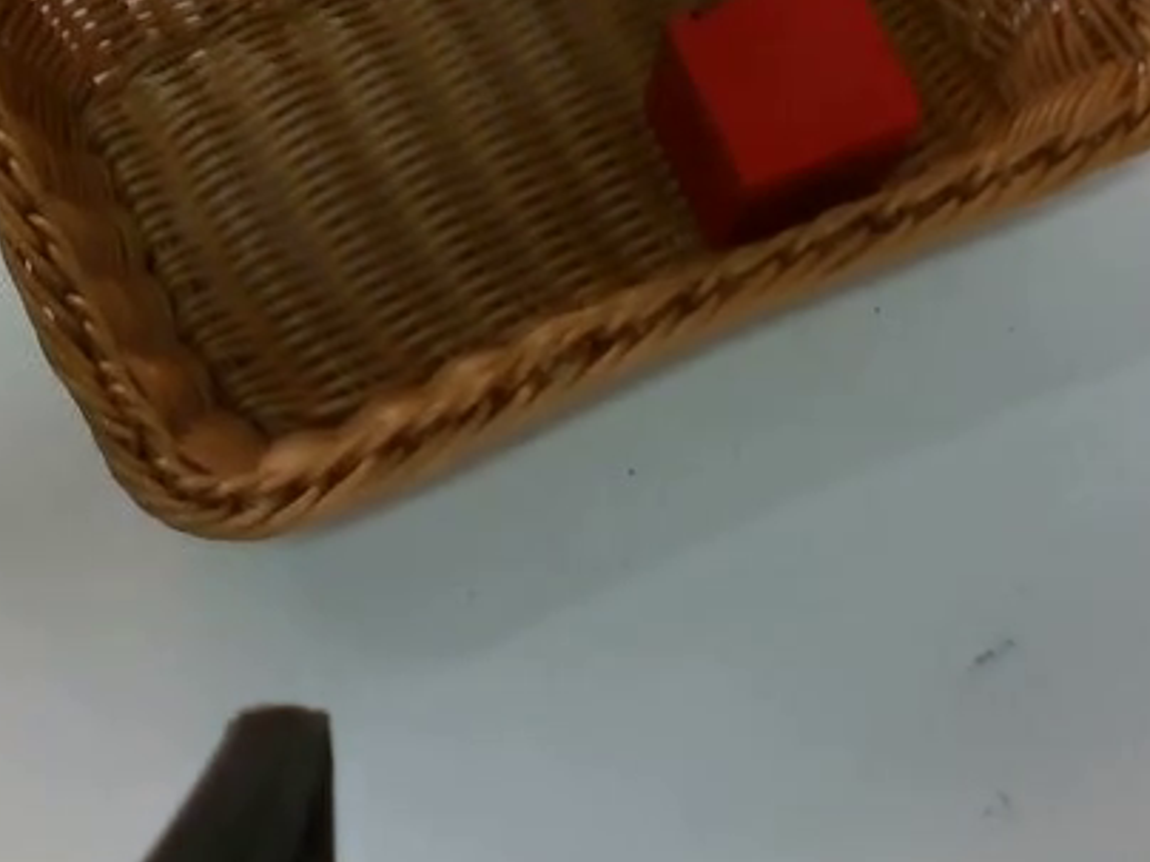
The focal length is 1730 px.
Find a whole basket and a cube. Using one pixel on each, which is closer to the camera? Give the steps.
Whole basket: at (209, 192), depth ≈ 48.4 cm
Cube: at (784, 89), depth ≈ 43.4 cm
Comparison: 43.4 < 48.4
Answer: cube
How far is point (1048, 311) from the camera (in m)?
0.479
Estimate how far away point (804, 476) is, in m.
0.461
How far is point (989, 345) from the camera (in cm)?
47.5
